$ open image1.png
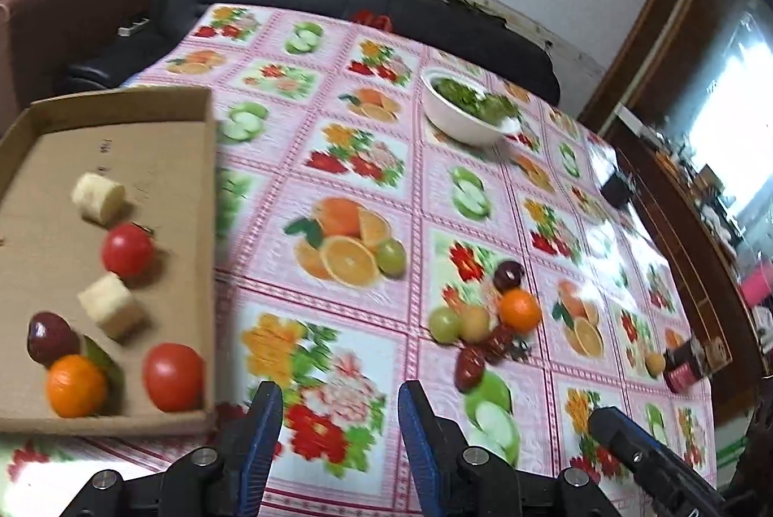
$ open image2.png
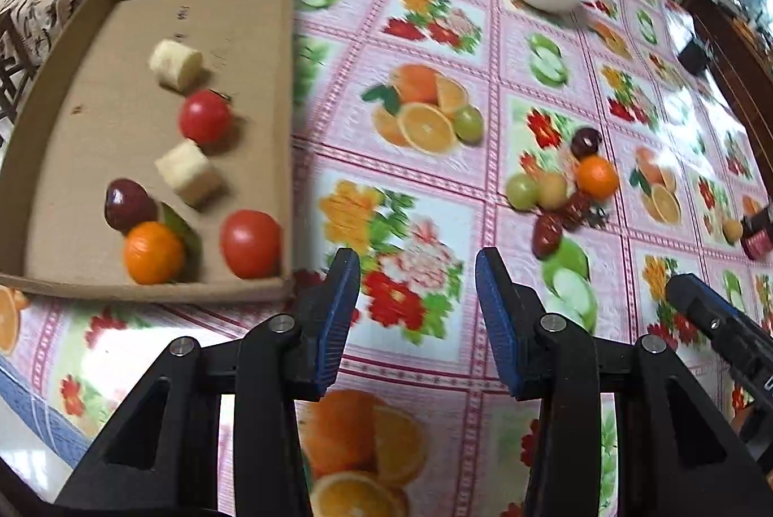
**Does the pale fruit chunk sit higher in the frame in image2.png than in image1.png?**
yes

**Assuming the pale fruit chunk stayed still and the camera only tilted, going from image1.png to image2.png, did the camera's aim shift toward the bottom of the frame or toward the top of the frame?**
toward the bottom of the frame

